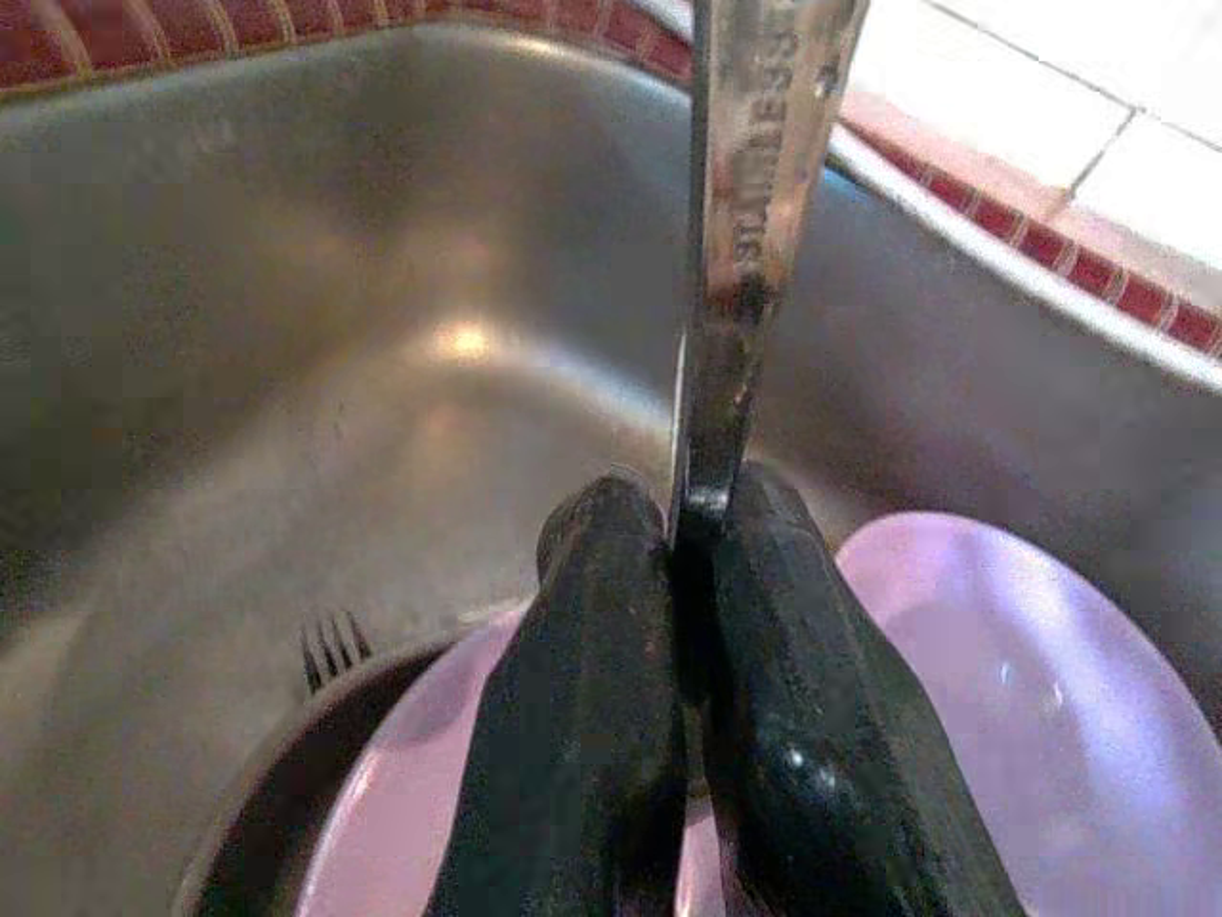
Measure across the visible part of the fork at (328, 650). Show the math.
Actual size ≈ 1.9 cm
Edges: (305, 660), (365, 637)
Apparent size = √((365 - 305)² + (660 - 637)²) = 64 px
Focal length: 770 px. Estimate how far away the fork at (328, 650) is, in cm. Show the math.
Depth = focal length × actual size / apparent size = 770 × 1.9 / 64 = 22.9 cm
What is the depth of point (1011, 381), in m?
0.276
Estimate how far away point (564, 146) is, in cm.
28.0
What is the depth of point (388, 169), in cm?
25.4
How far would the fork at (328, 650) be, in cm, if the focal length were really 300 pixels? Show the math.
Depth = focal length × actual size / apparent size = 300 × 1.9 / 64 = 8.9 cm
